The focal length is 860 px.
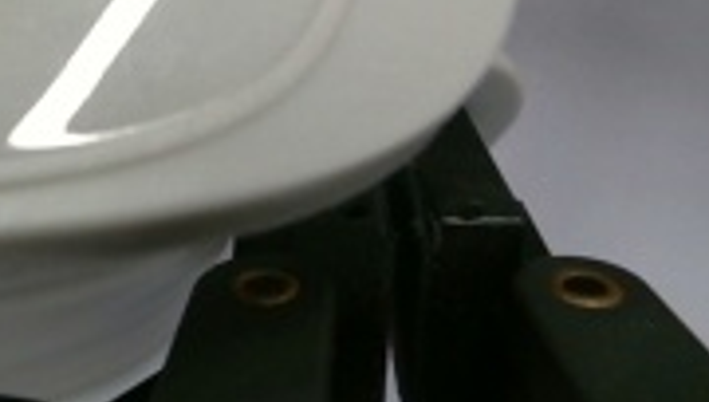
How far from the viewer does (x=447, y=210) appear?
0.08m

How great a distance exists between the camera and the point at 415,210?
0.285 feet

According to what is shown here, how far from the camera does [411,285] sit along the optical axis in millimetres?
86

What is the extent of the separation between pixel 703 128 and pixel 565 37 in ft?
0.14

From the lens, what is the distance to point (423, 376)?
3.38 inches

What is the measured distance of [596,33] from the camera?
22.2cm

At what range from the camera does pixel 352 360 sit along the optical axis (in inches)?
3.28

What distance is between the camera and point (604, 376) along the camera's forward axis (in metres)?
0.07

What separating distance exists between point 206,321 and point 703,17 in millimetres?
207

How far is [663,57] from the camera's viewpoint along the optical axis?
22.7 cm

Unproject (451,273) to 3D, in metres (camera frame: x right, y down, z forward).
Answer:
(0.009, 0.007, 0.082)

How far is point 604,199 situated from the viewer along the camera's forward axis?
0.664 feet

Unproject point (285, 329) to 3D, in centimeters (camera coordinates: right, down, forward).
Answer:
(-0.6, 1.0, 7.0)

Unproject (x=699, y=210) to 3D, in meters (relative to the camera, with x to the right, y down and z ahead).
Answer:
(0.081, 0.002, 0.211)
